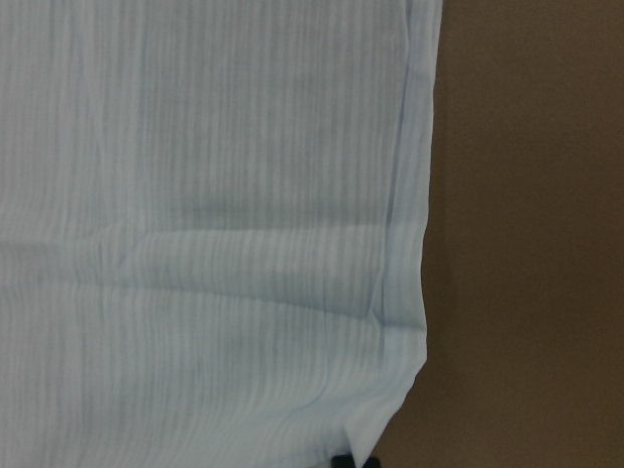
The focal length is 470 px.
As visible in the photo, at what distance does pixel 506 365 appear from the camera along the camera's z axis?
0.196 meters

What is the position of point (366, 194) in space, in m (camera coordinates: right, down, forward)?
(0.023, -0.017, 0.201)

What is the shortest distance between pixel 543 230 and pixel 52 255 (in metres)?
0.221

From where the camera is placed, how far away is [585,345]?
0.192 metres

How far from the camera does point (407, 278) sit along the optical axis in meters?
0.198

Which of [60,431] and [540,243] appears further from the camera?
[60,431]

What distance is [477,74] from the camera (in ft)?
0.635

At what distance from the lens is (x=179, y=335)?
0.706 ft

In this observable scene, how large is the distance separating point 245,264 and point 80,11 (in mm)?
140

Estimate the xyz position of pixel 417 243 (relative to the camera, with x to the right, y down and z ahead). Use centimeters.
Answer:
(4.5, 0.4, 19.8)

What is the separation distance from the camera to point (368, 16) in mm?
196

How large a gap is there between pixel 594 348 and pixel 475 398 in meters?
0.053

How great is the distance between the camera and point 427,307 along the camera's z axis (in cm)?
20.0

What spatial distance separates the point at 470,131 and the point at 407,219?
0.045 meters

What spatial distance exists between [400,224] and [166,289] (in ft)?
0.361

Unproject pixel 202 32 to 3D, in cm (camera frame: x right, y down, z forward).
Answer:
(-4.9, -8.9, 20.7)

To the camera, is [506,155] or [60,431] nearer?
[506,155]

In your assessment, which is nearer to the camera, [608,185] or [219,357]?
[608,185]

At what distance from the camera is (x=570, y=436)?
194mm

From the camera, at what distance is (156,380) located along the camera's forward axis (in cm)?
21.8

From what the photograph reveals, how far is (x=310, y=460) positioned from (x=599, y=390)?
0.122 meters
